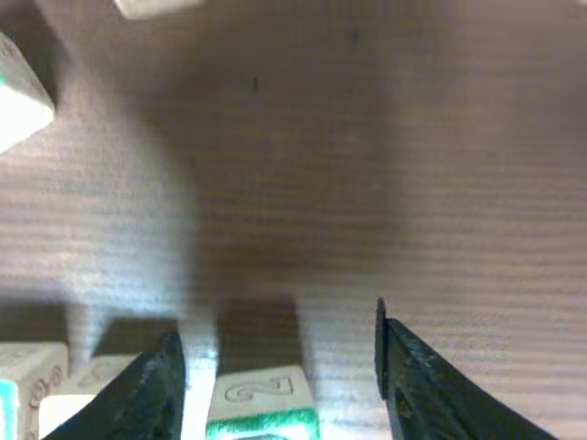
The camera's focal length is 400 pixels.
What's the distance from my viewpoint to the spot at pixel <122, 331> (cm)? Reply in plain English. Somewhere near 13 centimeters.
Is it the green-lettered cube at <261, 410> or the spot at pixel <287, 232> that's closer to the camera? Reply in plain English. The green-lettered cube at <261, 410> is in front.
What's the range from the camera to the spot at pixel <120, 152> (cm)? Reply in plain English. Its depth is about 13 centimeters.
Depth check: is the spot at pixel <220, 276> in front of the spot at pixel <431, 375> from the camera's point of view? no
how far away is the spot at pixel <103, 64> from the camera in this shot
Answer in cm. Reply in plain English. Looks like 13 centimeters.
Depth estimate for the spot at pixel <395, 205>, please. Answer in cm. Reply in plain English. Maybe 14 centimeters.
